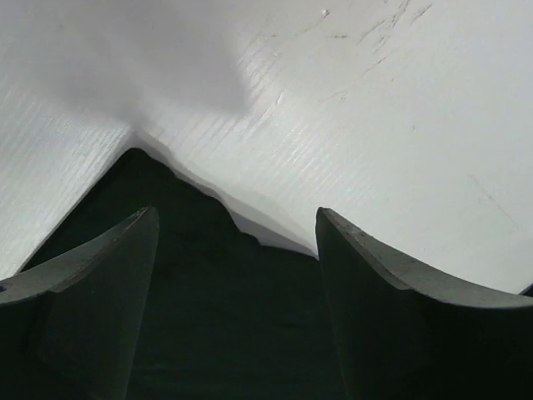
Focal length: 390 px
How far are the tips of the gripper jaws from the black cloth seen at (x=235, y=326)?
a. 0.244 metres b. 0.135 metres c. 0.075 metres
b. 0.135 metres
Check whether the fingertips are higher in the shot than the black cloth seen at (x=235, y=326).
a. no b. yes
b. yes
